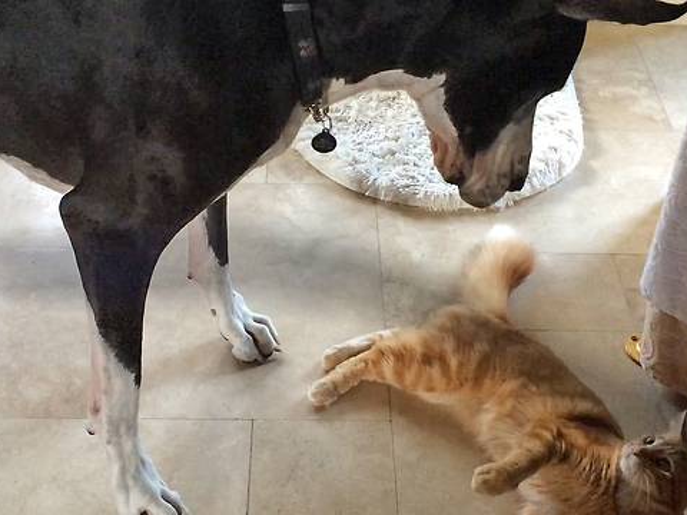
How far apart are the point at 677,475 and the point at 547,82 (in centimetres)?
57

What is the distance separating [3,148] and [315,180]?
967mm

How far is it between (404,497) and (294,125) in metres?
0.63

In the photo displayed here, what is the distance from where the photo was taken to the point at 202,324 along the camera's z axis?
167 centimetres

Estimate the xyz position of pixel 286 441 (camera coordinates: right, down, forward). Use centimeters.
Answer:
(-9, 30, 148)

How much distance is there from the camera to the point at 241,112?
41.0 inches

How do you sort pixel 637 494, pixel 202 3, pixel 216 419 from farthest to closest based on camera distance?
1. pixel 216 419
2. pixel 637 494
3. pixel 202 3

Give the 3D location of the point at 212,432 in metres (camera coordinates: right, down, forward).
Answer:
(-0.21, 0.29, 1.48)

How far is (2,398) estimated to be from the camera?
1513mm

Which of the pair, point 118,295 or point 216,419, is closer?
point 118,295

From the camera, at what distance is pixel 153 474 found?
133 cm

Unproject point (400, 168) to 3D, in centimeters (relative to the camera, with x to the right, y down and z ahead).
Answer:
(13, -20, 203)

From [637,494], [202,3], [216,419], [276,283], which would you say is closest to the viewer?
[202,3]

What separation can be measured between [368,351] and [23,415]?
57 cm

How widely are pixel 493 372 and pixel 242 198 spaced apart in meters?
0.75

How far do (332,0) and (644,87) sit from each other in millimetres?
1637

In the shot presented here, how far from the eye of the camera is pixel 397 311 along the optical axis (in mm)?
1731

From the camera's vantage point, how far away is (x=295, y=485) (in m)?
1.42

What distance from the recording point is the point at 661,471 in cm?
122

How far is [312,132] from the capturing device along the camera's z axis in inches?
84.9

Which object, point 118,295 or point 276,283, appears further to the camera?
point 276,283

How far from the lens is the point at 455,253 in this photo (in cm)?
187

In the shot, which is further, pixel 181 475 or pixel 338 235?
pixel 338 235
